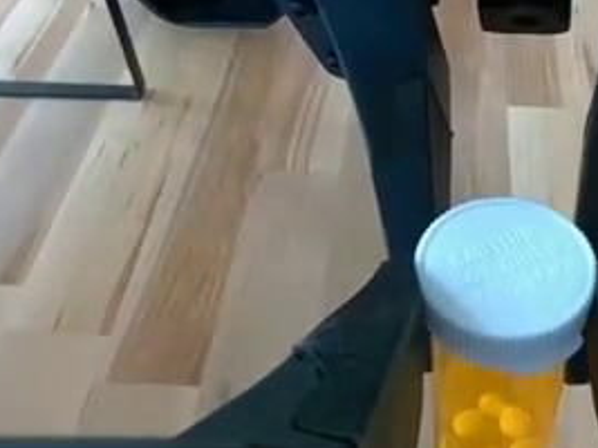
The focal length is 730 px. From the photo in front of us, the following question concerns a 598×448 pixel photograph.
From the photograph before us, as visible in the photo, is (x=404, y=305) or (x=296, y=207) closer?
(x=404, y=305)

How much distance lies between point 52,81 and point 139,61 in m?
0.049

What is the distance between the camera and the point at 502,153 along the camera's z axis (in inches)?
14.97

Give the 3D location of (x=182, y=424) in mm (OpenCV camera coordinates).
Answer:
(-44, 80, 312)

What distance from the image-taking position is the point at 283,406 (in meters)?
0.066

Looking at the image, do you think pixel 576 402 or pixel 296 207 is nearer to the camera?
pixel 576 402

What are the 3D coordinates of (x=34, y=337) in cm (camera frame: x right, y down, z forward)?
(-11.1, 4.8, 34.7)

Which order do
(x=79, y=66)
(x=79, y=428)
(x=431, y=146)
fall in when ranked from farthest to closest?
1. (x=79, y=66)
2. (x=79, y=428)
3. (x=431, y=146)

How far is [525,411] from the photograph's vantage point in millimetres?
107

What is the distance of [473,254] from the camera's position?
0.100m

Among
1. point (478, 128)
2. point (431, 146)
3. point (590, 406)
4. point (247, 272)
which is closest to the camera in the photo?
point (431, 146)

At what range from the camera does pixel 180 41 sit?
1.541 ft

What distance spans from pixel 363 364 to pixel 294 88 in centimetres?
37.0

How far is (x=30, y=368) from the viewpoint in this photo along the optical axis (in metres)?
0.337

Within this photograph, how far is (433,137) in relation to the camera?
0.143 metres

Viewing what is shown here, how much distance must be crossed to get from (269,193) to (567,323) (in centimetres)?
29.5

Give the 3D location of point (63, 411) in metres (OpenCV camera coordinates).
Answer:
(-0.092, 0.074, 0.323)

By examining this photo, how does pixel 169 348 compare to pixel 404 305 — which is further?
pixel 169 348

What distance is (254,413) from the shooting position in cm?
6.6

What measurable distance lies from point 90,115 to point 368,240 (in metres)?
0.181

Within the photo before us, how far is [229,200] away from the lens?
0.383 m

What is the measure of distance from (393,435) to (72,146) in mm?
375

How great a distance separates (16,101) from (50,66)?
0.033 meters
